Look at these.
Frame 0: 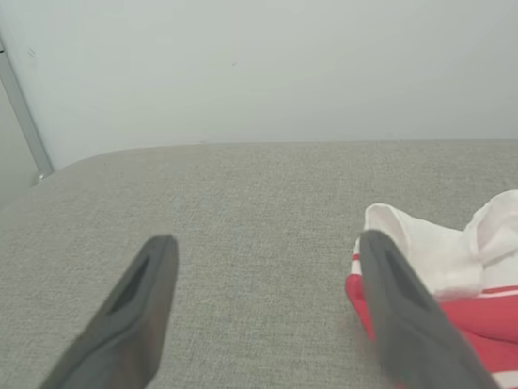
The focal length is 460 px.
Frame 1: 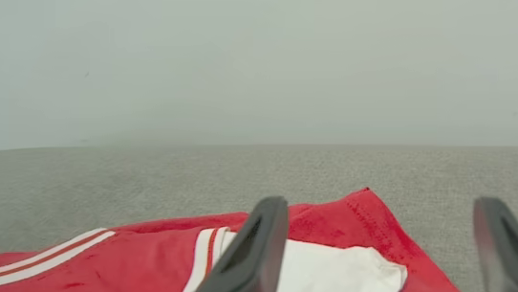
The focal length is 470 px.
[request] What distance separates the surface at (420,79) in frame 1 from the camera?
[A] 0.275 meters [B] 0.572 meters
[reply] B
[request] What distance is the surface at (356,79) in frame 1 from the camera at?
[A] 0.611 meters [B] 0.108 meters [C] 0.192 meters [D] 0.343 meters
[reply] A
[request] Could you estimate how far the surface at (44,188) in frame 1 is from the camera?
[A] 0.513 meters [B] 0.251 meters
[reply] A
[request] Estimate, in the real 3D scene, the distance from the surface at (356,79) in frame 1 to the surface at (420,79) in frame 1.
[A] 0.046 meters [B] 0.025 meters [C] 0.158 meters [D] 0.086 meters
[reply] D
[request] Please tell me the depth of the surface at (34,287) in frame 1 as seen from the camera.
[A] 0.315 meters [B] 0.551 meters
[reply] A
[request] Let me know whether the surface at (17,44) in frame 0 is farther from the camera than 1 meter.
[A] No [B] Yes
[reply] A
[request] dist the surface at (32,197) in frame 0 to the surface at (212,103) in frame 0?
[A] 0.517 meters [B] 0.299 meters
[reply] B
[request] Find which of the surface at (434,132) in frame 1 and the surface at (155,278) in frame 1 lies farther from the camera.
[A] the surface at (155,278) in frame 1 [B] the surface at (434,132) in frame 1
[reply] B
